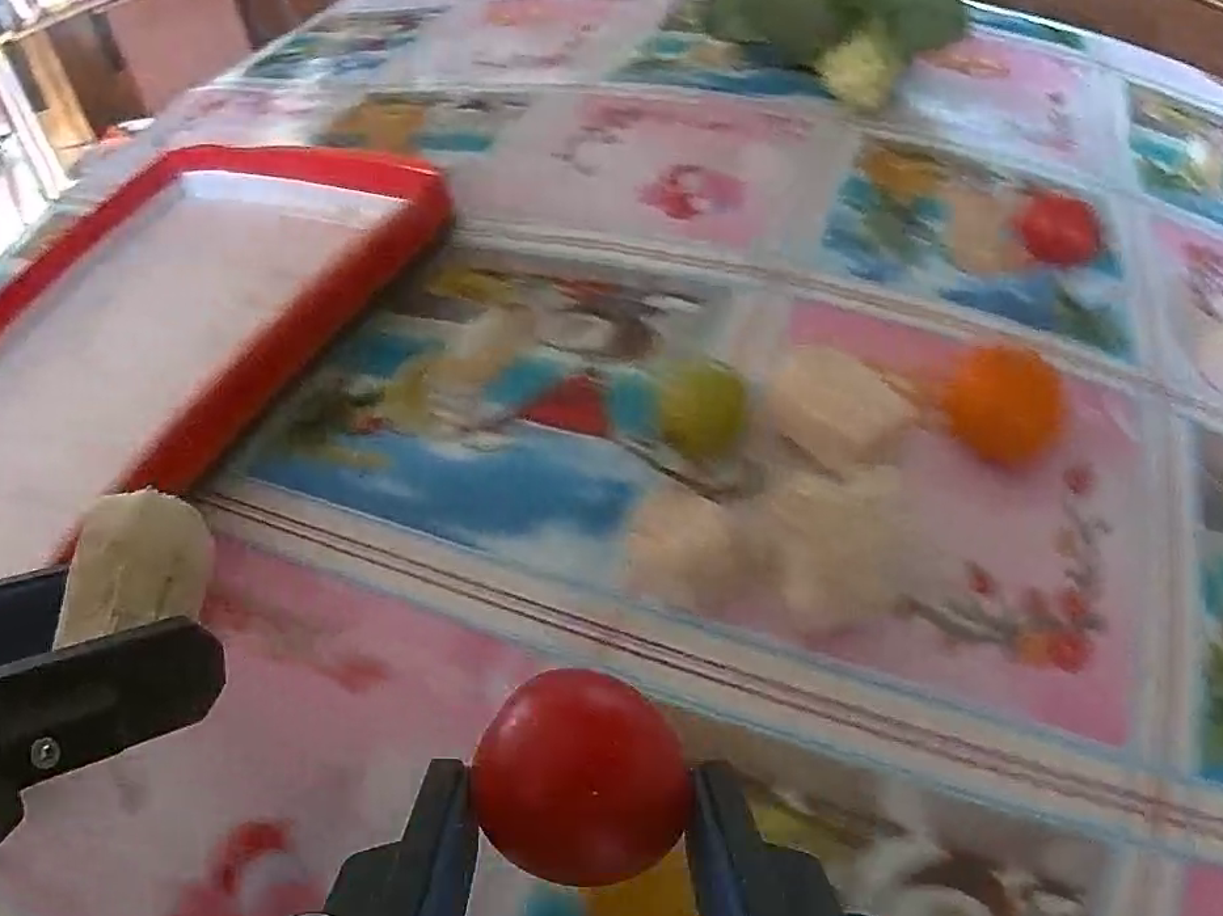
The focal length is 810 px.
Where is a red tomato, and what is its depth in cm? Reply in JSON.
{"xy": [581, 789], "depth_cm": 10.7}
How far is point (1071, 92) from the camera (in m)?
0.326
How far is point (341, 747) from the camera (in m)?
0.184
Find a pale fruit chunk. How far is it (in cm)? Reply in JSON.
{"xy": [829, 399], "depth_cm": 19.3}
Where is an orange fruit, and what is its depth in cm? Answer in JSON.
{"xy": [1004, 399], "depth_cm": 19.0}
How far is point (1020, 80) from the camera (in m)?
0.336
